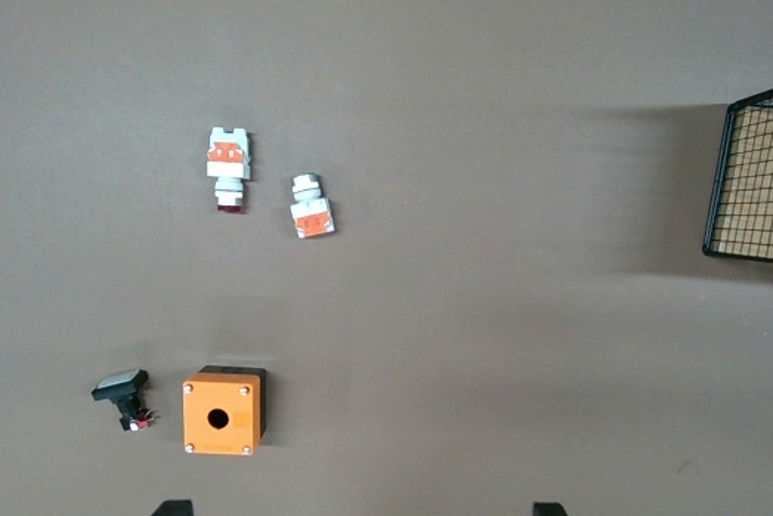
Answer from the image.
Give your best guess for how wide the shorter white-and-orange block is. Measure in mm. Roughly is fine. Number only. -> 37
Estimate how far from the lens the red button is. Measure in mm. Roughly is fine. Number only. -> 576
What distance is the shorter white-and-orange block from the camera at (mm)? Roughly is fine. Number only. -> 584
Let me know the length of the shorter white-and-orange block. Measure in mm. Roughly is fine. Number only. -> 61
Please give distance of the shorter white-and-orange block at (314, 209) from the red button at (228, 164). Measure in mm. Roughly is fine. Number only. -> 96
